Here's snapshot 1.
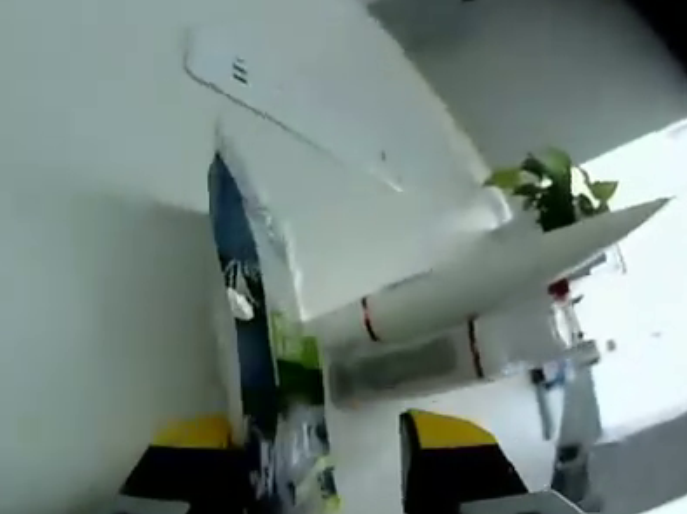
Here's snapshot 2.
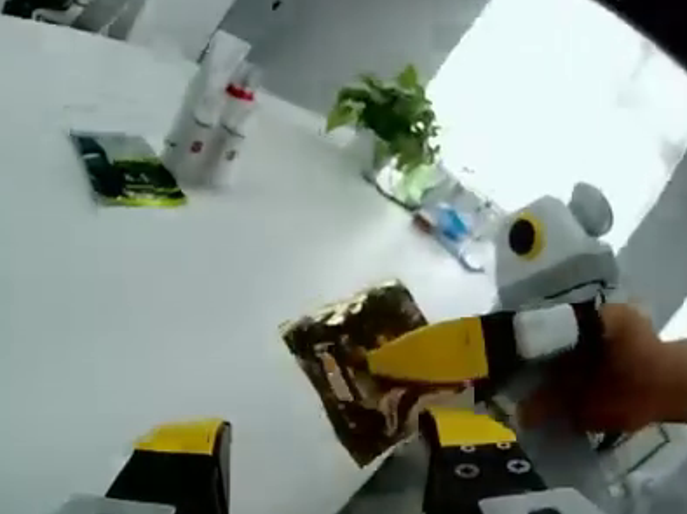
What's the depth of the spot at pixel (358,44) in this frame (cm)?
261.5cm

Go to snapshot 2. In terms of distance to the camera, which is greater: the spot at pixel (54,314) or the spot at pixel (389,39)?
The spot at pixel (389,39)

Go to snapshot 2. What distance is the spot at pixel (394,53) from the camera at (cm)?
249.8cm

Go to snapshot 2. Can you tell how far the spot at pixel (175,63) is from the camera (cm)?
92.7cm

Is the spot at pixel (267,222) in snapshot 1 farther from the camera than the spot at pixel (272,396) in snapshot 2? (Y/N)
N

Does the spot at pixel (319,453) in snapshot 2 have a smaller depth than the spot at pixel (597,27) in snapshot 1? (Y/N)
Y

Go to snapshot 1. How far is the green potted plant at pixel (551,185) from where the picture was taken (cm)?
81.4cm

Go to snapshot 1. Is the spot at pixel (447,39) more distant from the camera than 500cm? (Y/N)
N

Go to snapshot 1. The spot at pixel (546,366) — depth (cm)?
73.3cm

